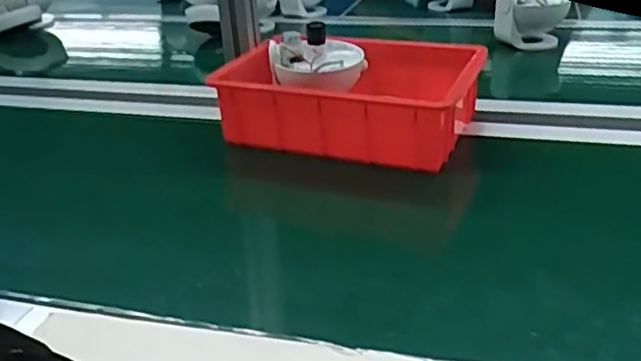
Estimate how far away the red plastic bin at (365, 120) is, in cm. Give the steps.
Edge pixels: (206, 84), (476, 100)
Physical size ≈ 32.5 cm
Size in the image = √((476 - 206)² + (100 - 84)²) = 270 px
Focal length ≈ 650 px
Distance from the camera = focal length · physical size / size in the image = 650 · 32.5 / 270 = 78.2 cm
